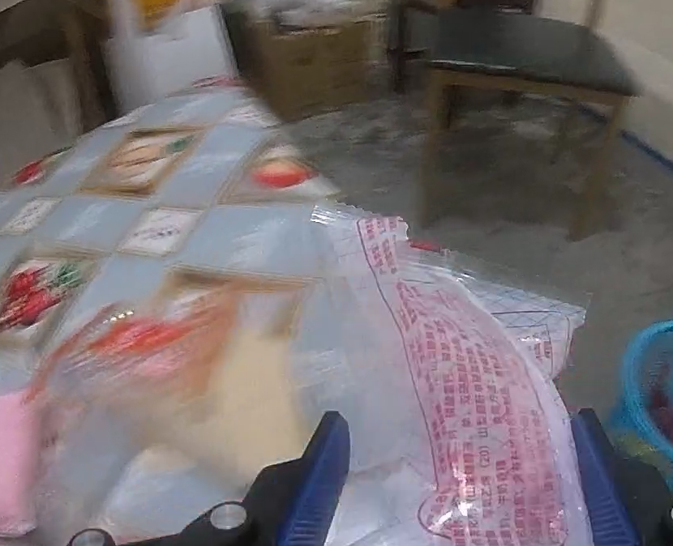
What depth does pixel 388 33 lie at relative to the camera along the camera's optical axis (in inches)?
58.76

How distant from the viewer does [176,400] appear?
0.288 m

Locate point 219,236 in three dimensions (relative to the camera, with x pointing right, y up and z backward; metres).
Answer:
(-0.104, 0.032, -0.432)

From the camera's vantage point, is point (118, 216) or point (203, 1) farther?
point (203, 1)

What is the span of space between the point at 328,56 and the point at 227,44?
39.5cm

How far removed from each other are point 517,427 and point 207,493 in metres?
0.237

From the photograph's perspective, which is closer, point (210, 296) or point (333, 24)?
point (210, 296)

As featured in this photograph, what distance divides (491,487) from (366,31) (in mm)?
1481

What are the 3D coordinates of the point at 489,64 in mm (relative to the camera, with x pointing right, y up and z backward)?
(253, 375, -801)

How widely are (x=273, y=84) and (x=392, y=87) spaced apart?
396 mm

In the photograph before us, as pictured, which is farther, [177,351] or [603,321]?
[603,321]

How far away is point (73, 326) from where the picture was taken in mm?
380

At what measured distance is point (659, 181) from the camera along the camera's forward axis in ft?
3.925

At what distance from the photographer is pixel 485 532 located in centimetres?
8.7

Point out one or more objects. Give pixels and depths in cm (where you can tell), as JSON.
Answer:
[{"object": "clear bag", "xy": [458, 423]}, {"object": "tabletop", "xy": [78, 236], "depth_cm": 46.1}, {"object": "floor", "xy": [662, 236], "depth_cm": 104.2}, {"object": "chair", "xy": [524, 58], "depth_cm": 81.8}]

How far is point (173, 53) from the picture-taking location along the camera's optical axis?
1.425 m

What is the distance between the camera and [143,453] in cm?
29.9

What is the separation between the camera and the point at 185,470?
28.9cm
